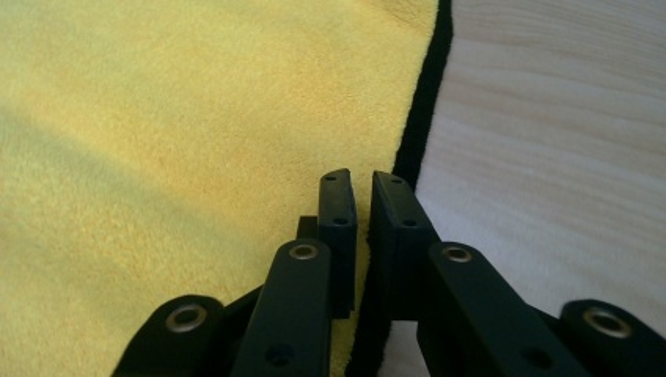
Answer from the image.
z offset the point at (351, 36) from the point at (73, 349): 63 millimetres
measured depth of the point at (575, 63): 153 millimetres
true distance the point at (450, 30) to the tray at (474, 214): no tray visible
